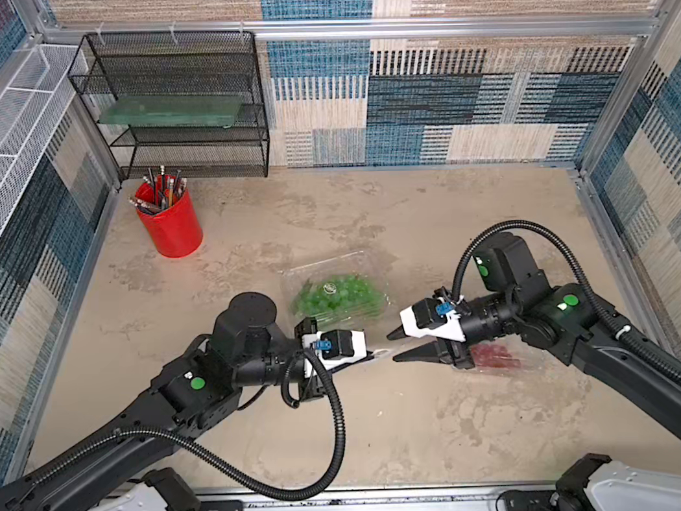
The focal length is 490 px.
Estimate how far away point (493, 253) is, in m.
0.606
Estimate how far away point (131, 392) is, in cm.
53.9
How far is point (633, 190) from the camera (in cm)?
109.4
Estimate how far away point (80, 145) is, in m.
1.122
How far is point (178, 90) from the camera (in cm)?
110.0
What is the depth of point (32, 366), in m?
0.923
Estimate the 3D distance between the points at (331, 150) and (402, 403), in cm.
63.0
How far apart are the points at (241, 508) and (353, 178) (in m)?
0.738
